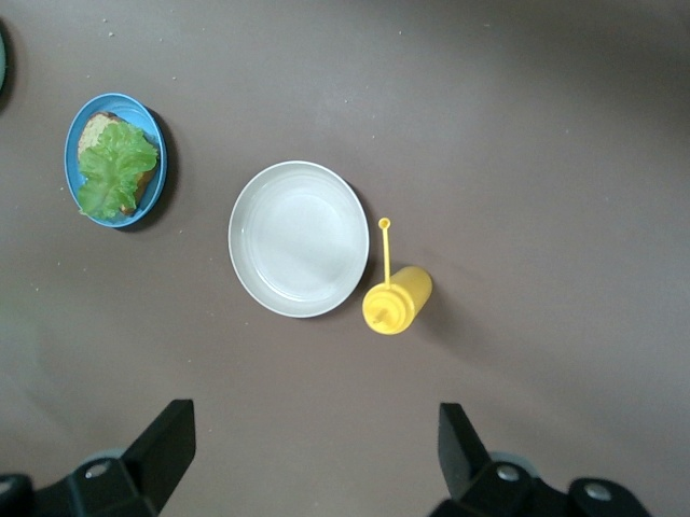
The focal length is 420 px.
Q1. So if the lettuce at (111, 166) were to go to where the yellow squeeze bottle at (391, 304) is, what's that move in the camera's left/right, up/down and forward/back?
A1. Right by 0.384 metres, then down by 0.176 metres, then back by 0.243 metres.

Q2. As the image shows it, is the yellow squeeze bottle left or right of the bread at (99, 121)?
A2. Right.

Q3. Toward the yellow squeeze bottle: does the bread go closer to the camera or farther from the camera?
A3. Closer.

Q4. Assess: is the lettuce too wide for a finger spread of 0.037 metres?
A4. Yes.

